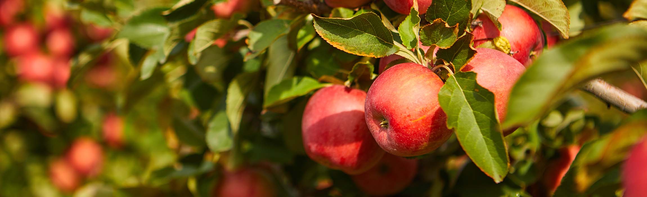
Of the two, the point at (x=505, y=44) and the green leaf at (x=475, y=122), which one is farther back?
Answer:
Comparing how far the point at (x=505, y=44) and the green leaf at (x=475, y=122) are from the camera, the farther is the point at (x=505, y=44).
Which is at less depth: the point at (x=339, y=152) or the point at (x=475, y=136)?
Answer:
Of the two, the point at (x=339, y=152) and the point at (x=475, y=136), the one nearest the camera is the point at (x=475, y=136).
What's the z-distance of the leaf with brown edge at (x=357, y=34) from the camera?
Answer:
The camera is separated from the leaf with brown edge at (x=357, y=34) by 0.534 m.
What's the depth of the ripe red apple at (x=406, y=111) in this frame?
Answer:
From where the picture was taken, the ripe red apple at (x=406, y=111) is about 0.501 m away.
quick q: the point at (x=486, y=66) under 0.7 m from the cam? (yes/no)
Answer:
yes
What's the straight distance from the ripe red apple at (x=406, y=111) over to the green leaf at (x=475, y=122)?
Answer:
distance from the ripe red apple at (x=406, y=111) to the green leaf at (x=475, y=122) is roughly 0.057 m
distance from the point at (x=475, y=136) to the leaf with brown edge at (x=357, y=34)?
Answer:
The vector from the point at (x=475, y=136) to the leaf with brown edge at (x=357, y=34) has a length of 0.138 m.
